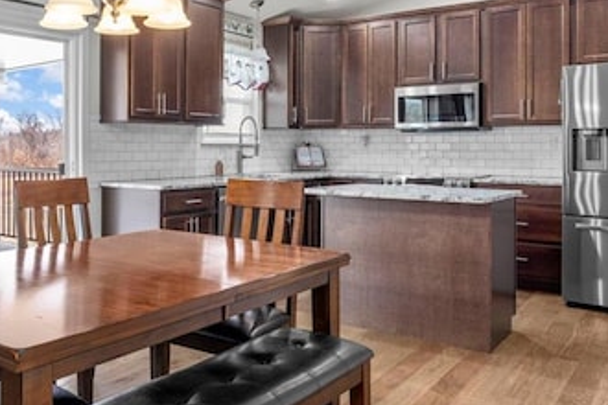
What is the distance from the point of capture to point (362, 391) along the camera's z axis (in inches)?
94.3

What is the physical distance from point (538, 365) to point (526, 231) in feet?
6.27

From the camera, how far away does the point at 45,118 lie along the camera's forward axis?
415 centimetres

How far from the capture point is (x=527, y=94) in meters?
5.70

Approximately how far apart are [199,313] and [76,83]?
10.1 ft

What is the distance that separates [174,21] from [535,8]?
14.0 ft

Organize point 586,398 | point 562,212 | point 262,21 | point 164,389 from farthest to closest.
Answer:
point 262,21 → point 562,212 → point 586,398 → point 164,389

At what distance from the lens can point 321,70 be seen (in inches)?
252

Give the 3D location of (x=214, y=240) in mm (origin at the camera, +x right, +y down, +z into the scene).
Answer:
(-382, 157, 2662)

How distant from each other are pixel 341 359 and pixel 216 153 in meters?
3.80

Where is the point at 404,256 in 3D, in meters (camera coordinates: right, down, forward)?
(0.58, 0.32, 4.01)

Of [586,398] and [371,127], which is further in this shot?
[371,127]

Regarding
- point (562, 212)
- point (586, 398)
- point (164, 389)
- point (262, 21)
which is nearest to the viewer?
point (164, 389)

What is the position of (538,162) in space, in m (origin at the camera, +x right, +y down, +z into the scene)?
(2.02, -0.37, 6.02)

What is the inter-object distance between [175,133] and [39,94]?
137 cm

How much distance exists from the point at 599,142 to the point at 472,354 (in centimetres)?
205

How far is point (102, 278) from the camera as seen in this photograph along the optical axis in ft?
6.27

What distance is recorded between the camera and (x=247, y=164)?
6166 mm

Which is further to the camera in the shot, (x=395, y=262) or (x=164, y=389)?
(x=395, y=262)

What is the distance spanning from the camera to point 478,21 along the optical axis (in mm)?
5837

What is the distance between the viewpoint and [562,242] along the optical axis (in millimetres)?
5092

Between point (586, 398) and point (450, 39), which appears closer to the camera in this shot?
point (586, 398)

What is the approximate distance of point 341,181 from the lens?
652 centimetres
